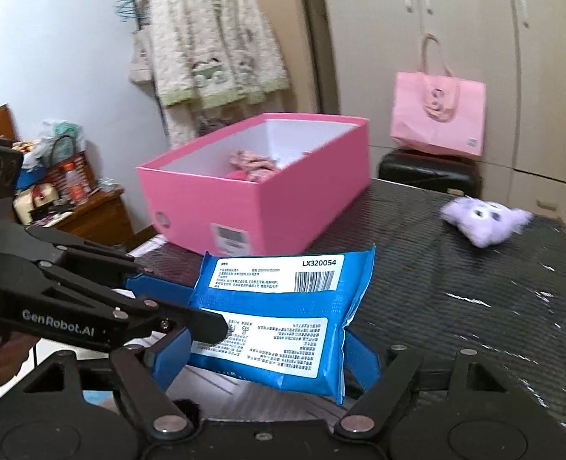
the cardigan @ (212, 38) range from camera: 39.6 inches.
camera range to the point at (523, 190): 37.0 inches.
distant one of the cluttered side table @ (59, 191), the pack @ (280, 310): The cluttered side table.
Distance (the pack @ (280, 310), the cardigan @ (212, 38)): 45.7 inches.
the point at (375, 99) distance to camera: 43.1 inches.
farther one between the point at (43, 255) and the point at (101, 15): The point at (101, 15).
